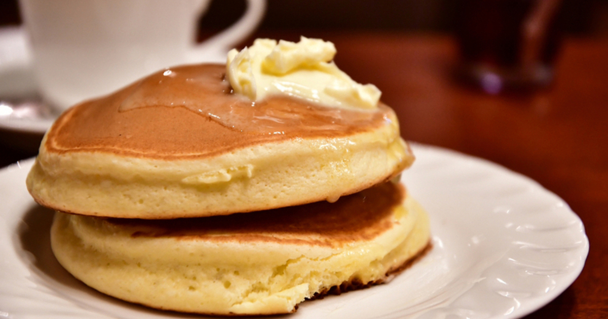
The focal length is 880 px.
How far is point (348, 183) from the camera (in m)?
0.284
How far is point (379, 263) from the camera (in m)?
0.297
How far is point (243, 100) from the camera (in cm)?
29.8
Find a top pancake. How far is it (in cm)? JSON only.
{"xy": [210, 149], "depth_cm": 27.4}
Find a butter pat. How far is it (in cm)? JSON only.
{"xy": [297, 74], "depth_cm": 31.1}
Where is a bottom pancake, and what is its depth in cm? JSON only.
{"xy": [245, 252], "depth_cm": 27.6}
